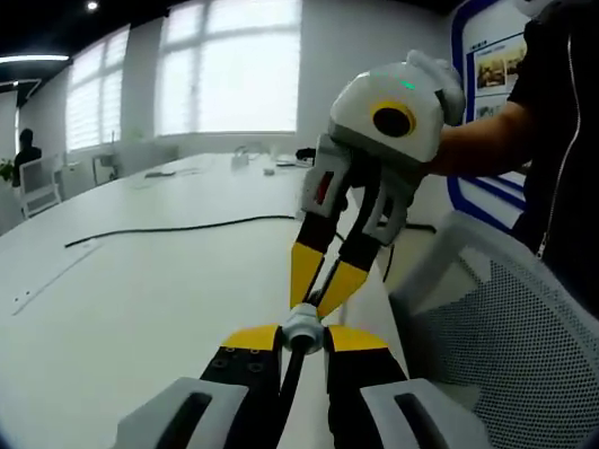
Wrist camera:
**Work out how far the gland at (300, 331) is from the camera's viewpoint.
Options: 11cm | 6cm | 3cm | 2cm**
11cm

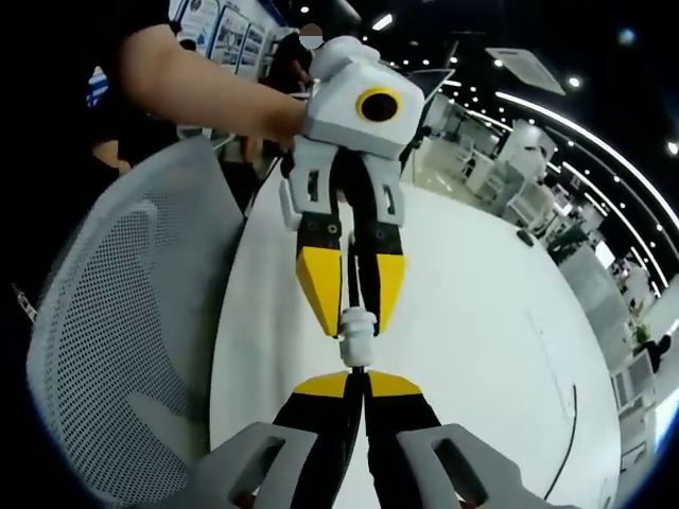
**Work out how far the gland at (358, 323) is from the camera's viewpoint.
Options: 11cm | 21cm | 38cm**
11cm

